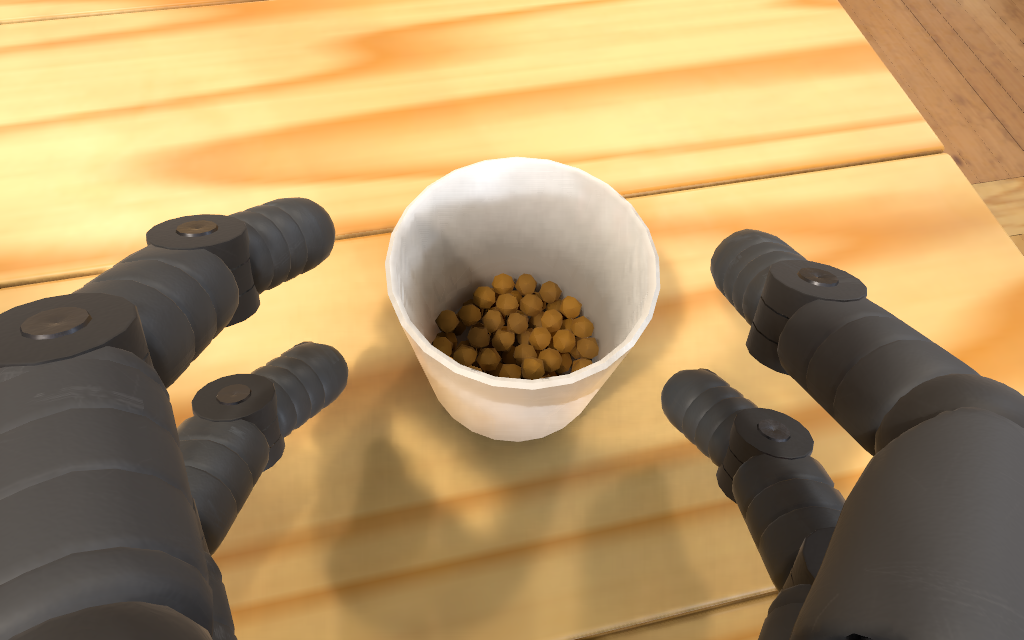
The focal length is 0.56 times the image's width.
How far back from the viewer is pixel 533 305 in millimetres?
170

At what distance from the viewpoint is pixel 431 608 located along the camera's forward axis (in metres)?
0.14

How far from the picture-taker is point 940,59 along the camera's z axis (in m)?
1.66

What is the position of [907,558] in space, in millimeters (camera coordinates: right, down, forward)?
(34, 21, 51)

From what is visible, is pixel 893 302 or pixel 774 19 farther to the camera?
pixel 774 19

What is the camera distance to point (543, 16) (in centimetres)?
25.2

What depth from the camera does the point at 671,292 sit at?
190 millimetres

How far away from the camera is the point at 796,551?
0.10 meters

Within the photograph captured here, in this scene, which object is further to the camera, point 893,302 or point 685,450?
point 893,302

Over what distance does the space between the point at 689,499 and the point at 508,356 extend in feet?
0.21

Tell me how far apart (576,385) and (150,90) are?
0.688 feet

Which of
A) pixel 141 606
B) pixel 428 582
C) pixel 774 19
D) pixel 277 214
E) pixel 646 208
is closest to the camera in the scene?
pixel 141 606

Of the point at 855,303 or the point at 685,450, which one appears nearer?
the point at 855,303

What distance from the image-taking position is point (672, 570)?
15.1 cm

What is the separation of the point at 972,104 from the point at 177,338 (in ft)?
6.77

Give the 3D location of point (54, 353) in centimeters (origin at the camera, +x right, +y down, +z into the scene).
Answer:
(-5.3, 0.4, 6.8)

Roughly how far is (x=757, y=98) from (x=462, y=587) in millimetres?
210

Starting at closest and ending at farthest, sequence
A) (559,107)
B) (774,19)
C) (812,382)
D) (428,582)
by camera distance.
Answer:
(812,382) → (428,582) → (559,107) → (774,19)

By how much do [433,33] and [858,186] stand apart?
0.584 feet

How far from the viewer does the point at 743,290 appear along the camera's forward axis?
0.11 meters

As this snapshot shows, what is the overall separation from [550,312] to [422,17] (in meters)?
0.16

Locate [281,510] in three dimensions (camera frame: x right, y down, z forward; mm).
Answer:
(-61, 50, 154)

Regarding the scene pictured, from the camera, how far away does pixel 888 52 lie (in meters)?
1.67
